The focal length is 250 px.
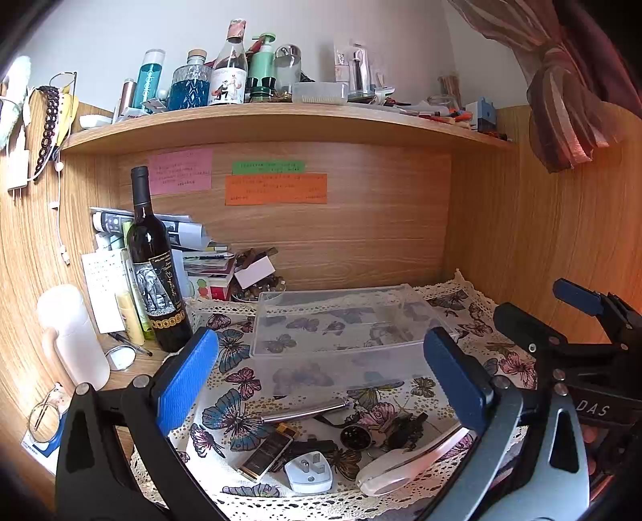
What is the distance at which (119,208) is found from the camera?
402mm

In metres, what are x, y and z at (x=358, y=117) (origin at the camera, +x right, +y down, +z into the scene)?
(0.045, -0.168, 0.257)

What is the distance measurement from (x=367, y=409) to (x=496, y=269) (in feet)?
1.221

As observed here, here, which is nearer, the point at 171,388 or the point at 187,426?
the point at 171,388

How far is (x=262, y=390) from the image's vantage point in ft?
0.864

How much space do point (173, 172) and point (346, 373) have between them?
0.475m

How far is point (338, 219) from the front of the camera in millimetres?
517

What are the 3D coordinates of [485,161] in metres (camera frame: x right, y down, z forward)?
(0.344, -0.204, 0.401)

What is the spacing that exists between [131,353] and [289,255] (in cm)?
37.4

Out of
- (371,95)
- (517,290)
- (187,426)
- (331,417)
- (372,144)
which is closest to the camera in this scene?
(187,426)

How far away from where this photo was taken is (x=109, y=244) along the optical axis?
31.2 cm

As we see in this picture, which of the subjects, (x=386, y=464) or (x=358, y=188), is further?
(x=358, y=188)

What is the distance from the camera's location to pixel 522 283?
13.27 inches

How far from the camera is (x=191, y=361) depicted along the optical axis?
0.082 m

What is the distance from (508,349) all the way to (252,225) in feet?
1.744

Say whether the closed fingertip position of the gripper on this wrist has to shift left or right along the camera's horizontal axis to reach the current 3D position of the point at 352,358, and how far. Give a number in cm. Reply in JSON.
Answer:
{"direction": "right", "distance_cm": 3.5}

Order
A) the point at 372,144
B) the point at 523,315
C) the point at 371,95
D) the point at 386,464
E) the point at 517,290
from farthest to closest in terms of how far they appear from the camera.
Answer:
the point at 372,144 → the point at 517,290 → the point at 371,95 → the point at 386,464 → the point at 523,315

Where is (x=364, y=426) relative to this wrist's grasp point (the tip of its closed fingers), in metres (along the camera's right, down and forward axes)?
(0.050, 0.152, 0.095)

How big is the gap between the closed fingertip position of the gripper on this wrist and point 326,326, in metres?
0.304

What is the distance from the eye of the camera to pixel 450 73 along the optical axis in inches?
15.03

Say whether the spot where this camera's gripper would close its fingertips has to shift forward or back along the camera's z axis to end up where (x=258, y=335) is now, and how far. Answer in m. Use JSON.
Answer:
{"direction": "forward", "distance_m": 0.150}

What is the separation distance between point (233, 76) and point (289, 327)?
0.399 m

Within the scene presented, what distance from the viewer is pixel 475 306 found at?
452 millimetres

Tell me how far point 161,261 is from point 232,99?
0.777 feet

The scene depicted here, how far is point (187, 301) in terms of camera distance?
369 millimetres

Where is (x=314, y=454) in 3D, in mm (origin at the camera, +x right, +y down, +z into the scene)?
(-5, 175, 169)

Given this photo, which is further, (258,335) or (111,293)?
(111,293)
